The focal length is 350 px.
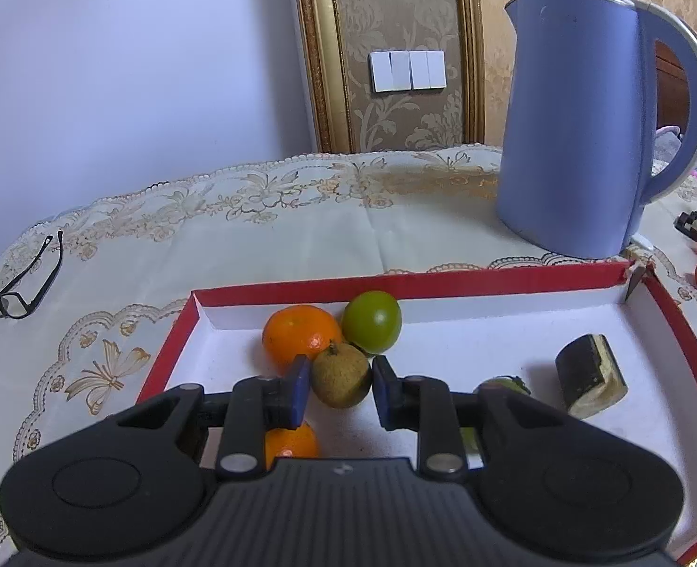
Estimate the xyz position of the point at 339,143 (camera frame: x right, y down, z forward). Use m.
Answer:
(-0.019, -0.295, 0.704)

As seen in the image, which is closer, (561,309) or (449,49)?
(561,309)

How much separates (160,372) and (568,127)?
0.323m

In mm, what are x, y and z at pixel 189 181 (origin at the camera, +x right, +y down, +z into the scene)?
(-246, -157, 487)

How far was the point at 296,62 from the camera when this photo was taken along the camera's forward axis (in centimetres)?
66.3

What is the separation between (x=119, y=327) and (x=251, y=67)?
0.656 m

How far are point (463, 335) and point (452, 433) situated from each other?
143 millimetres

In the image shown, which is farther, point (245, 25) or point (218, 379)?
point (245, 25)

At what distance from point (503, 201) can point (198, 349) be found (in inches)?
11.41

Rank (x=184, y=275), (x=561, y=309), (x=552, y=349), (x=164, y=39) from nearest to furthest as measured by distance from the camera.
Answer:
1. (x=552, y=349)
2. (x=561, y=309)
3. (x=184, y=275)
4. (x=164, y=39)

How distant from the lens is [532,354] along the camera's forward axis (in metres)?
0.187

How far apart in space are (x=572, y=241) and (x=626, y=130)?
0.108 metres

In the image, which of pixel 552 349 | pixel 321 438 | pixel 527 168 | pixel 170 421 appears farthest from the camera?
pixel 527 168

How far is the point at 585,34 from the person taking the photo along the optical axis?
16.0cm

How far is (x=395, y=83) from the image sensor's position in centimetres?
65.7

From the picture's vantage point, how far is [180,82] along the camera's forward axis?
2.052ft

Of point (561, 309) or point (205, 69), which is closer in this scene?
point (561, 309)

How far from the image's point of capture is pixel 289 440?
0.133m

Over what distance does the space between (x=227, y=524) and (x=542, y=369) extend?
0.189 meters

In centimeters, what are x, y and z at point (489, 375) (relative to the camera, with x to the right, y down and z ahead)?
(7.9, 5.2, 18.2)

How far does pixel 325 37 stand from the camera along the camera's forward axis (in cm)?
56.0

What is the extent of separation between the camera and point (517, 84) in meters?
0.240

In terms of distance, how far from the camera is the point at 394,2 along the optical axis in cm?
55.2
